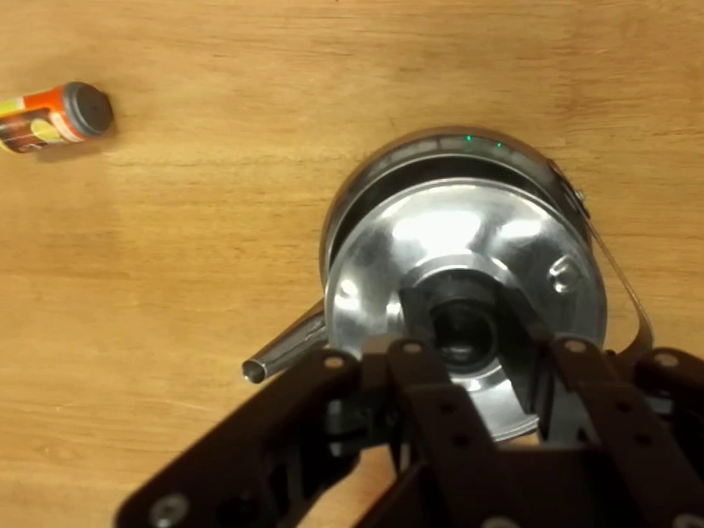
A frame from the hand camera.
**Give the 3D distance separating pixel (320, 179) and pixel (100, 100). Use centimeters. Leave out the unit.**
12.4

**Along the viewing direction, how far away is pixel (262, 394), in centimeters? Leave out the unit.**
10.7

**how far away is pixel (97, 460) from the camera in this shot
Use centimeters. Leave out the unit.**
37.5

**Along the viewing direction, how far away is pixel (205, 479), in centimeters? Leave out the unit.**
8.5

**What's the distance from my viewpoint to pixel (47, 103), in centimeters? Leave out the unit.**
27.4

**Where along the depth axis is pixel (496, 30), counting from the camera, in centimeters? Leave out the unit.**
24.6

